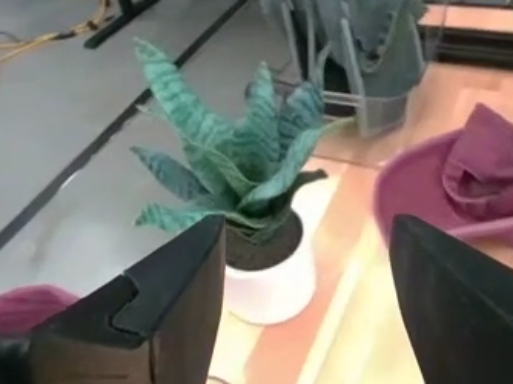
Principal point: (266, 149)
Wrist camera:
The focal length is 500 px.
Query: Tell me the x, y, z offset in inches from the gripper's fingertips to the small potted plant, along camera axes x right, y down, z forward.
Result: (-1.1, 0.1, 9.7)
